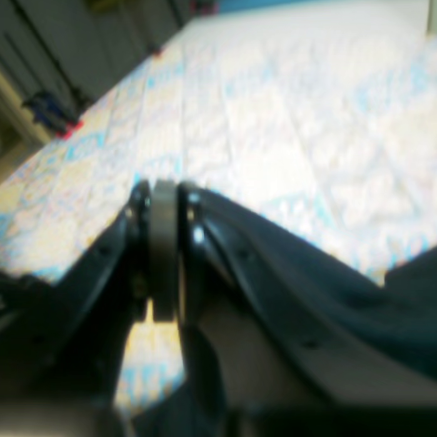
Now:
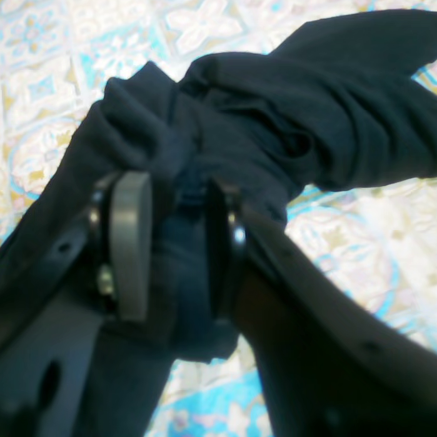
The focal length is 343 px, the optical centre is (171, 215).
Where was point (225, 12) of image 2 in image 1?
[392, 179]
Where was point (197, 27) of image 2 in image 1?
[364, 191]
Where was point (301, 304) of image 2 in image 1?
on the gripper
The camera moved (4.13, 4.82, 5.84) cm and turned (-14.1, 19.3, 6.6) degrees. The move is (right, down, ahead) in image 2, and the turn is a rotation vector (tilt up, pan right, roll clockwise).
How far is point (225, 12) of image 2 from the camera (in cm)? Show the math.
In image 1: (392, 179)
Lens distortion: small
With the camera's turn undone = (392, 179) rotated by (14.1, -19.3, -6.6) degrees = (252, 83)
Shift in y = 83 − 12 = 71 px
Pixels from centre = 83 − 215 = -132 px
Depth = (focal length × move down − pixels from centre × move ahead) ÷ shift = (343 × 4.82 − (-132) × 5.84) ÷ 71 = (1653.26 − (-770.88)) ÷ 71 = 2424.14 ÷ 71 = 34.1 cm
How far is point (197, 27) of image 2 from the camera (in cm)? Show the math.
In image 1: (364, 191)
Lens distortion: small
With the camera's turn undone = (364, 191) rotated by (14.1, -19.3, -6.6) degrees = (229, 96)
Shift in y = 96 − 27 = 69 px
Pixels from centre = 96 − 215 = -119 px
Depth = (focal length × move down − pixels from centre × move ahead) ÷ shift = (343 × 4.82 − (-119) × 5.84) ÷ 69 = (1653.26 − (-694.96)) ÷ 69 = 2348.22 ÷ 69 = 34.0 cm
